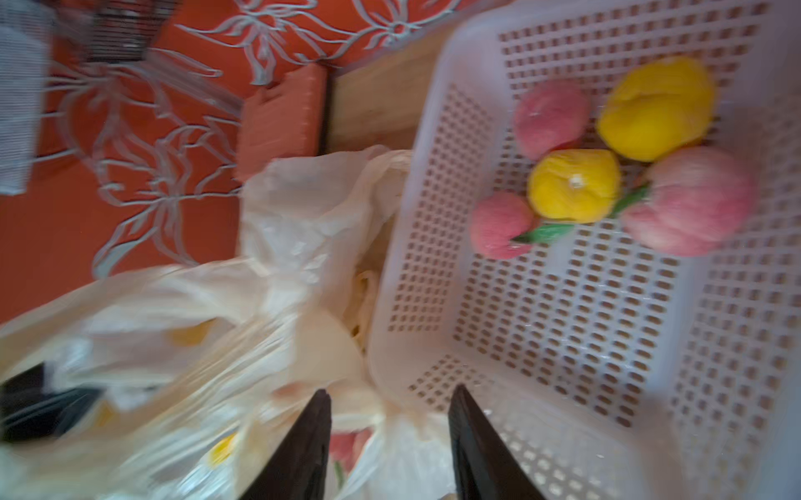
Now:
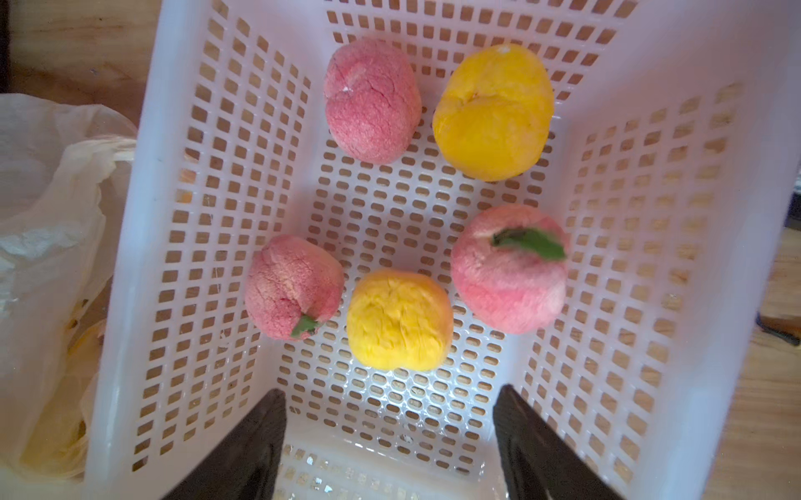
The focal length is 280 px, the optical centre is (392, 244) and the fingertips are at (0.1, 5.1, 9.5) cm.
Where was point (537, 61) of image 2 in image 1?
[699, 62]
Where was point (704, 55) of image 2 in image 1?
out of view
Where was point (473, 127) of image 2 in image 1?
[638, 117]
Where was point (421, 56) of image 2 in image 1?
[592, 82]
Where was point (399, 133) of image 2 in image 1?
[574, 132]
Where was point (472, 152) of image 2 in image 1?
[638, 135]
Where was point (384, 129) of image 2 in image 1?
[563, 132]
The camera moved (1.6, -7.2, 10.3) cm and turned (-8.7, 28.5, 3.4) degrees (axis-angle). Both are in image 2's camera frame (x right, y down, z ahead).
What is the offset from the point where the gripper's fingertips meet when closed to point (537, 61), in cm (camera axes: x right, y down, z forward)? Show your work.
Match in image 1: (699, 62)
Lens distortion: small
Corrected for the turn = (699, 62) rotated by (8.7, -28.5, -3.4) degrees = (495, 53)
Disparity in x = 495 − 537 = -42 px
Pixels from centre = 495 − 392 = 103 px
Depth = (focal length × move right − pixels from centre × move ahead) / disparity = (280 × 1.6 − 103 × 10.3) / (-42) = (448 − 1060.9) / (-42) = -612.9 / (-42) = 14.6 cm
Right of the camera ≈ 7.6 cm
Down from the camera ≈ -8.9 cm
Offset = (right, down, depth) − fingertips = (7.6, -8.9, 14.6) − (0.1, 5.1, 9.5) = (7.5, -14.0, 5.1) cm
Would the fingertips close on that exact spot? no
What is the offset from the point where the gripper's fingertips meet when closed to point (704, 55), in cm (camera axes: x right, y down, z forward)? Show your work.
Match in image 1: out of view, so can't triangulate
Estimated depth ≈ 11.7 cm
Right of the camera ≈ 13.1 cm
Down from the camera ≈ -7.4 cm
Offset = (right, down, depth) − fingertips = (13.1, -7.4, 11.7) − (0.1, 5.1, 9.5) = (13.0, -12.5, 2.2) cm
Would the fingertips close on that exact spot? no
